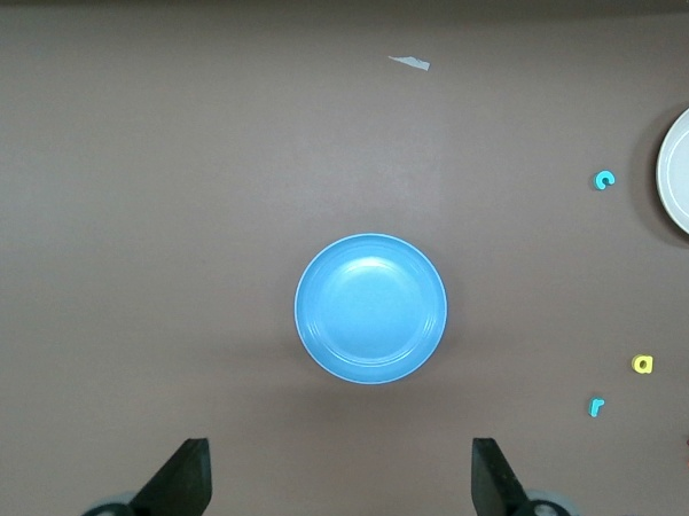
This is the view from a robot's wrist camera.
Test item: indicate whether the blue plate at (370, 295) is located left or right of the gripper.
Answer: right
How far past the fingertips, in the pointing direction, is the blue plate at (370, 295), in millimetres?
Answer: 433
